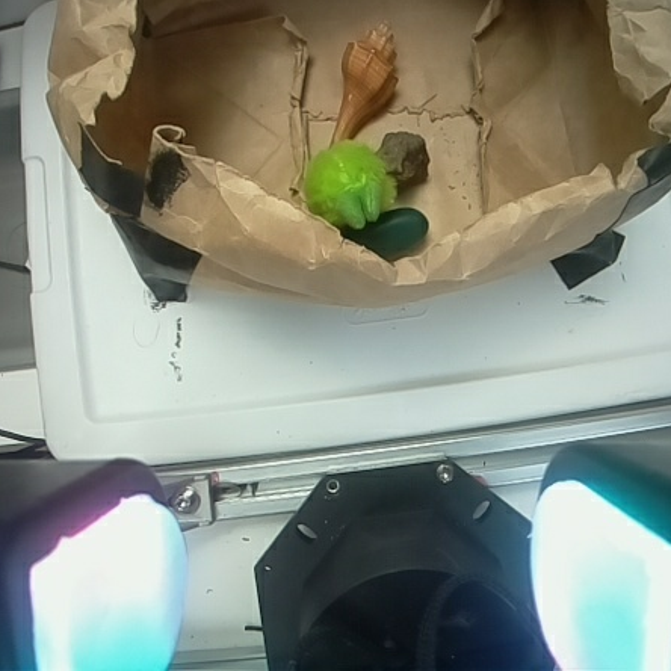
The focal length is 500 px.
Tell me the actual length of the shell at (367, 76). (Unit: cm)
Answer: Probably 5.5 cm.
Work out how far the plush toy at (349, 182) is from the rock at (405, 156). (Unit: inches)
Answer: About 2.1 in apart.
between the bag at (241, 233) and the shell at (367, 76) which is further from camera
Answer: Farther: the shell
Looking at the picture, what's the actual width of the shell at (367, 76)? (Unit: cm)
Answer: My estimate is 3.0 cm.
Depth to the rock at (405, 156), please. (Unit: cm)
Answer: 27.0 cm, roughly.
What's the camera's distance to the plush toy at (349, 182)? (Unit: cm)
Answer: Its depth is about 23.3 cm.
